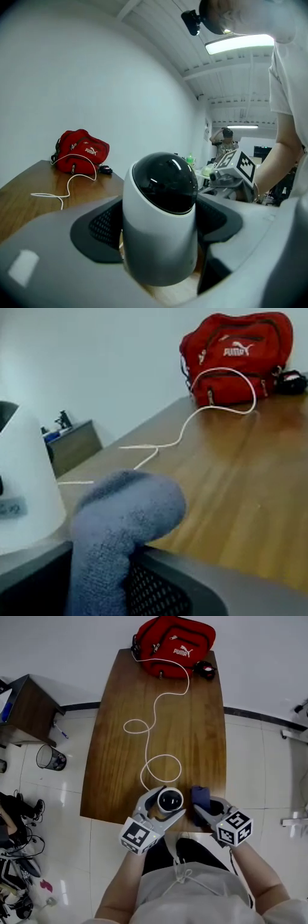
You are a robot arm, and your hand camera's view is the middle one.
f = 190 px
Which is closer to the camera if you compare the cloth near (109, 572) and the surface at (119, 467)?
the cloth near (109, 572)
What's the distance to the surface at (264, 514) from the camera position? Roughly is fine.
21cm
What's the depth of the surface at (93, 601) in this frame? Roughly is fine.
8cm
